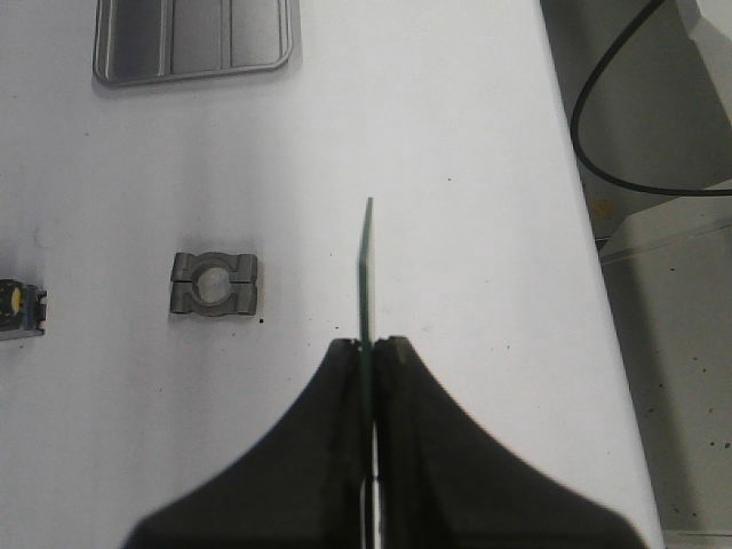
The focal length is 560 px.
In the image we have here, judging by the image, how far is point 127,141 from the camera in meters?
0.396

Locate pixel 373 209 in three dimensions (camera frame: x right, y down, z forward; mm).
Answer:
(4, -26, 366)

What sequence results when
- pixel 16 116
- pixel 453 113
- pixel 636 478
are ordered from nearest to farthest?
pixel 636 478 < pixel 453 113 < pixel 16 116

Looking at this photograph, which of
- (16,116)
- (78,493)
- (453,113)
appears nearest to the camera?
(78,493)

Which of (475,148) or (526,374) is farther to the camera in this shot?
(475,148)

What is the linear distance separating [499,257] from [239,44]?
9.45 inches

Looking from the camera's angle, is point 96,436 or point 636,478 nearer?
point 636,478

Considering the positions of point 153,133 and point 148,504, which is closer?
point 148,504

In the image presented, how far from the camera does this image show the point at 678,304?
26.65 inches

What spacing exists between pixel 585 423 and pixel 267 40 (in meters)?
0.329

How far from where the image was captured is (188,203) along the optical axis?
0.378 metres

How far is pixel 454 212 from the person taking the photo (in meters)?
0.362

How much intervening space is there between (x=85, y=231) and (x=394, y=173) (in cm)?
21.0

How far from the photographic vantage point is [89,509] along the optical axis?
1.069 ft

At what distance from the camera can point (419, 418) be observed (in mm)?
82

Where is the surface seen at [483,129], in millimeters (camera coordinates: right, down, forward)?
(78, -80, 377)

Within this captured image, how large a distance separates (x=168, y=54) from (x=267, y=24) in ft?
0.245

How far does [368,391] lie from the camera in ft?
0.345

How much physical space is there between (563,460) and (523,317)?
0.267 feet

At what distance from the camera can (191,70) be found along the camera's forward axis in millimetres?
405

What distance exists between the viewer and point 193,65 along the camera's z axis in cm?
40.6

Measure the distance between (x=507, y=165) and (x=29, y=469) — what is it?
1.142 feet

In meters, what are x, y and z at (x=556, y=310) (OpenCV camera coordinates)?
(0.114, 0.037, 0.338)
